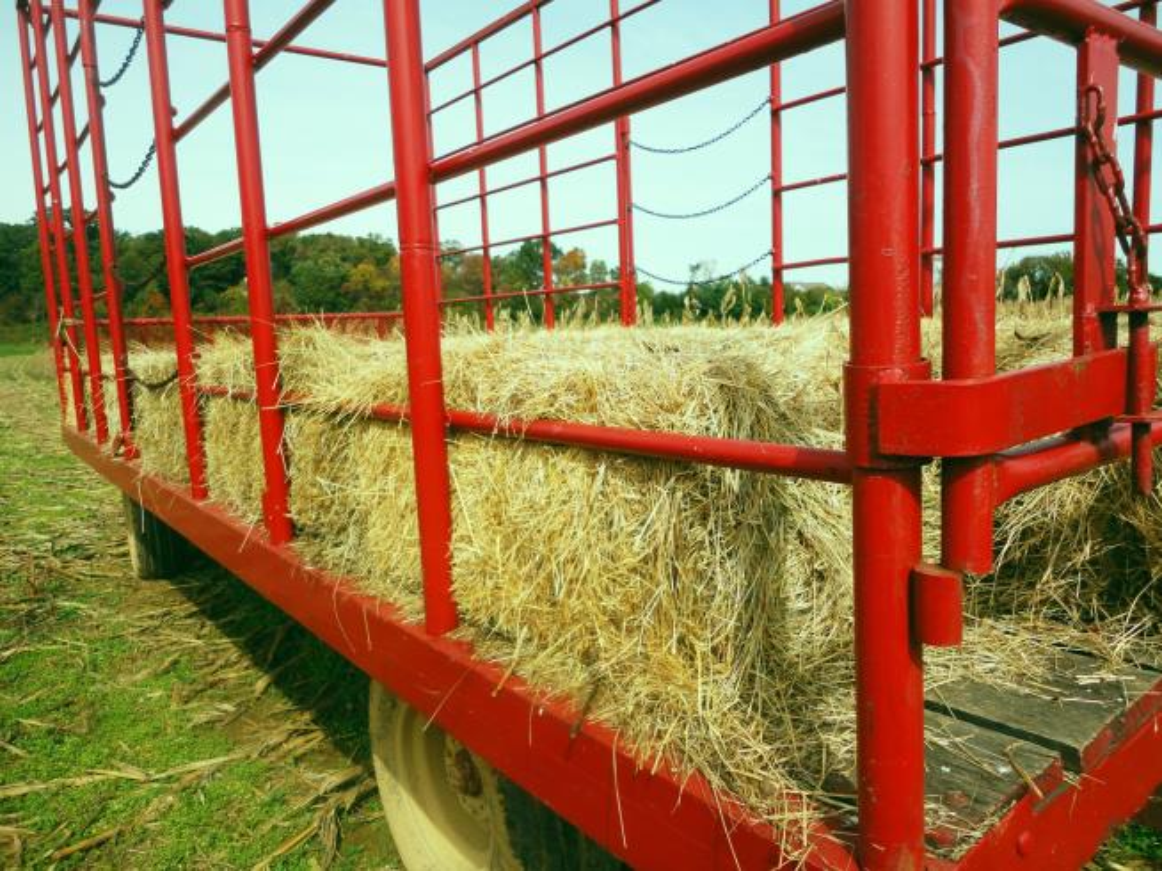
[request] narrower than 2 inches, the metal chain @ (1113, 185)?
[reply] yes
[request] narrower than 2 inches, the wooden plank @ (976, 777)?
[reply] no
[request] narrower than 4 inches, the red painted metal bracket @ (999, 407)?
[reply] yes
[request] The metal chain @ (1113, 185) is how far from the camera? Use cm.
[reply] 105.2
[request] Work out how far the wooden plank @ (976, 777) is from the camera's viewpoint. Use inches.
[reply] 45.3
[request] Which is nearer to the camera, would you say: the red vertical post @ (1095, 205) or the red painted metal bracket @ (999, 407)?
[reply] red painted metal bracket
